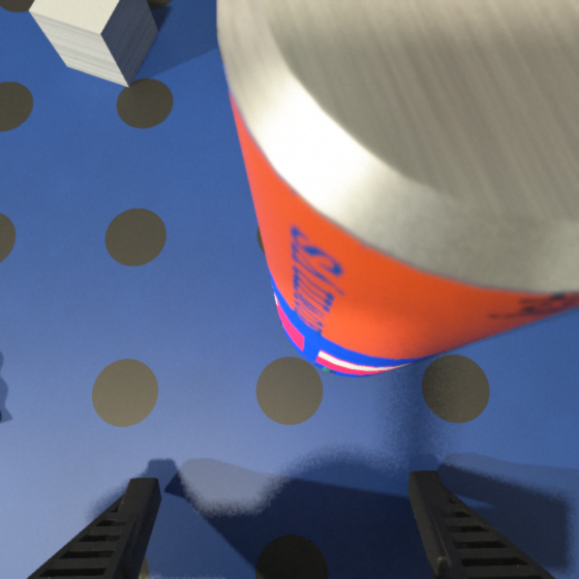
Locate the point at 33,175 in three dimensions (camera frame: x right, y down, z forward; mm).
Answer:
(-99, -44, 181)

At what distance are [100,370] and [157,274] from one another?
0.039 m

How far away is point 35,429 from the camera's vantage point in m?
0.159

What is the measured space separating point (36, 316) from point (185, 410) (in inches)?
2.53

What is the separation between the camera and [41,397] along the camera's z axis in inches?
6.37

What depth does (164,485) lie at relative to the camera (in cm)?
15.4

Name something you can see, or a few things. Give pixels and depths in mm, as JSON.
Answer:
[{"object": "block", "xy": [98, 34], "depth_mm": 163}, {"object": "can", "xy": [408, 168], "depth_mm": 33}]

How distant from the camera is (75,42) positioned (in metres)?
0.173

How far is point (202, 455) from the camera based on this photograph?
156mm

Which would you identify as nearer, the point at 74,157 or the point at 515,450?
the point at 515,450

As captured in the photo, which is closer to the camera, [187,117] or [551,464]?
[551,464]

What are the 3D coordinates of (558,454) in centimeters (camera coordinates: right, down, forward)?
(8.9, 5.4, 15.4)

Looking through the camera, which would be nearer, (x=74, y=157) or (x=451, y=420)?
(x=451, y=420)

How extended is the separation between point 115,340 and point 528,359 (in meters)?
0.144

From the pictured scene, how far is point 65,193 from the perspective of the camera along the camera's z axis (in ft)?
0.588

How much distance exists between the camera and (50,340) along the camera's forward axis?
16.6 centimetres

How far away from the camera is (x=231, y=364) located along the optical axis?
0.163 meters
